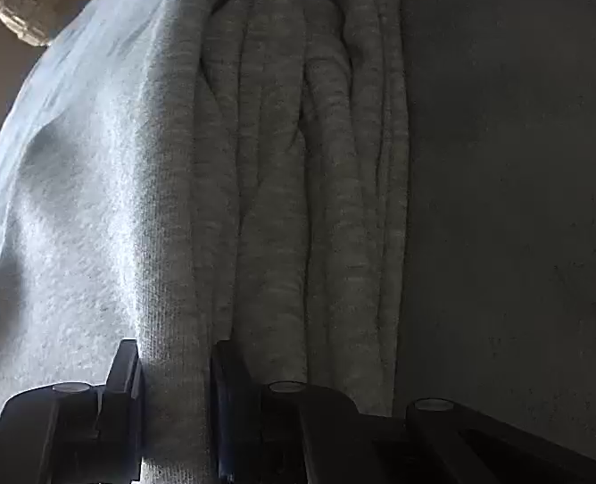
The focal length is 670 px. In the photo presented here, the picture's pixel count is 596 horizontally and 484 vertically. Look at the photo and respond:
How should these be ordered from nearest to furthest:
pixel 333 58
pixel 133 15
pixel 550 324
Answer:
1. pixel 550 324
2. pixel 333 58
3. pixel 133 15

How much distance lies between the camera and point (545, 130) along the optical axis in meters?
0.166

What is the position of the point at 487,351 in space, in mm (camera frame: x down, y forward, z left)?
(25, 151, -44)

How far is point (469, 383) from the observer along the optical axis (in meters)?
0.150

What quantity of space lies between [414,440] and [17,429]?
0.055 meters

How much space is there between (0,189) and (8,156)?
0.108m

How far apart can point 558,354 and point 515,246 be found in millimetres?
31

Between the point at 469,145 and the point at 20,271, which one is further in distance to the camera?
the point at 20,271

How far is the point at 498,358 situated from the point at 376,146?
75 millimetres

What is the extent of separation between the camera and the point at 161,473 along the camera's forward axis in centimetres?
12.7

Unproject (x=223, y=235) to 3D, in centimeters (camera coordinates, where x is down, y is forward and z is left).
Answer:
(-0.2, 15.1, 1.7)

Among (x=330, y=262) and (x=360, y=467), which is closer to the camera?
(x=360, y=467)

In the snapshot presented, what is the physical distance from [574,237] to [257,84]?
9.3cm

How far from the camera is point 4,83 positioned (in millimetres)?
1670

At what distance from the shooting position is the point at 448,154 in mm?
190

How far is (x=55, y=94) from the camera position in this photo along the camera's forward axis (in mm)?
766

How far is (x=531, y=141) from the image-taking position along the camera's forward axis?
0.551 ft

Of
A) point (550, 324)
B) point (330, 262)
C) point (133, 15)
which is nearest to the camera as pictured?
point (550, 324)

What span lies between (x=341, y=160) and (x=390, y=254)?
0.093 ft

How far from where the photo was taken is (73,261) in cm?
23.5

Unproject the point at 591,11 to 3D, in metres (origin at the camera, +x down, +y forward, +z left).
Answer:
(-0.062, 0.169, -0.085)

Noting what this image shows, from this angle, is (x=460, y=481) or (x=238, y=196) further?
(x=238, y=196)

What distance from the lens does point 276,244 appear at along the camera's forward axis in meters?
0.157
